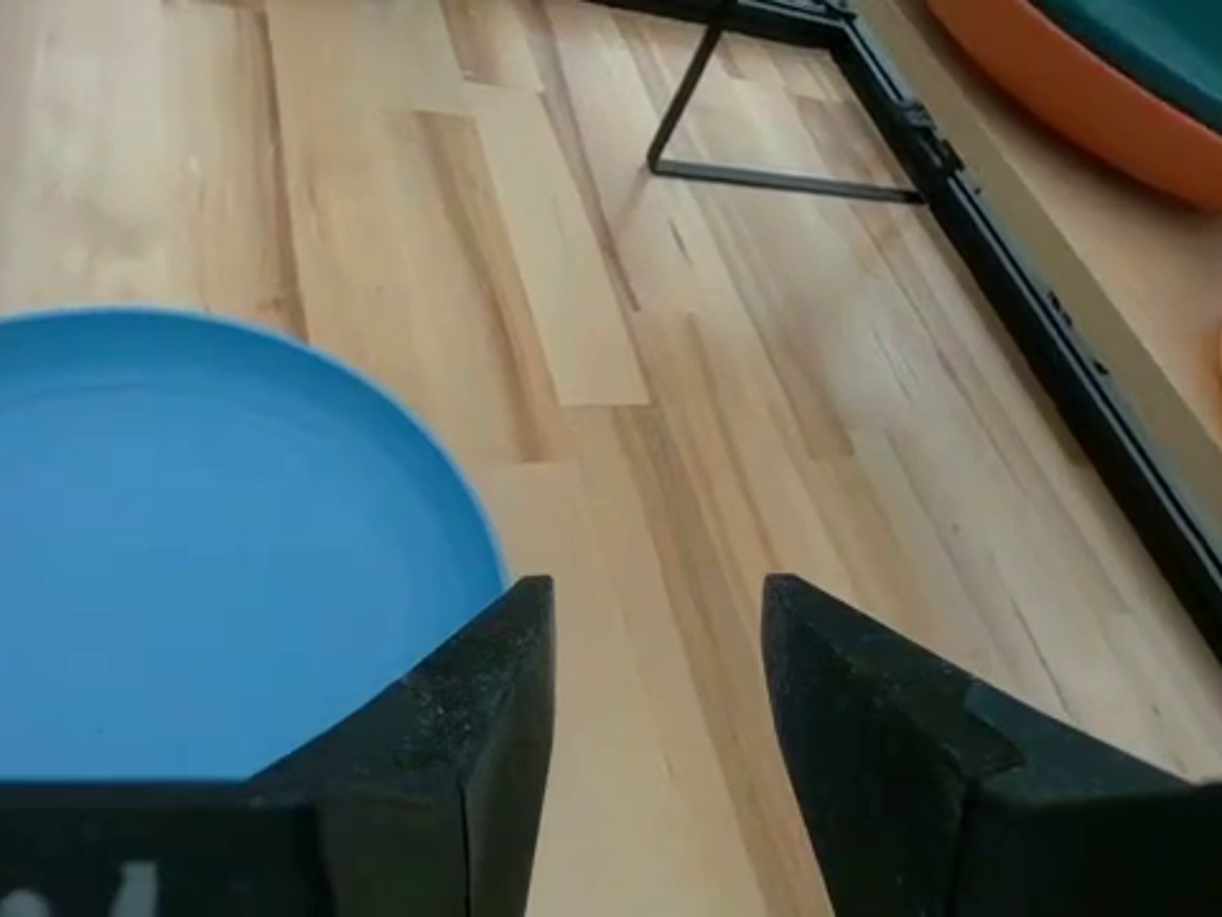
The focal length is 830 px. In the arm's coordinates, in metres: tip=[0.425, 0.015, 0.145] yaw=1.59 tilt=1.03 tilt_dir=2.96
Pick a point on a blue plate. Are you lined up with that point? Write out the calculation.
Blue plate: pixel (90, 533)
Going straight down, the gripper lands at: (452, 847)
Gap right in the picture ~ -0.116 m
Gap up in the picture ~ 0.074 m
Picture right, in the arm's axes = (cos(yaw), sin(yaw)) = (cos(1.59), sin(1.59)) = (-0.019, 1.000)
Picture up, in the arm's axes = (-sin(yaw), cos(yaw)) = (-1.000, -0.019)
Move = gap right * picture right + gap up * picture up = -0.116 * (-0.019, 1.000) + 0.074 * (-1.000, -0.019) = (-0.072, -0.117) m
Goal = tip + move = (0.425, 0.015) + (-0.072, -0.117) = (0.353, -0.102) m
Length of the move = sqrt((-0.072)**2 + (-0.117)**2) = 0.137 m
Lined up (within 0.02 m)? 0.137 >= 0.02, so no
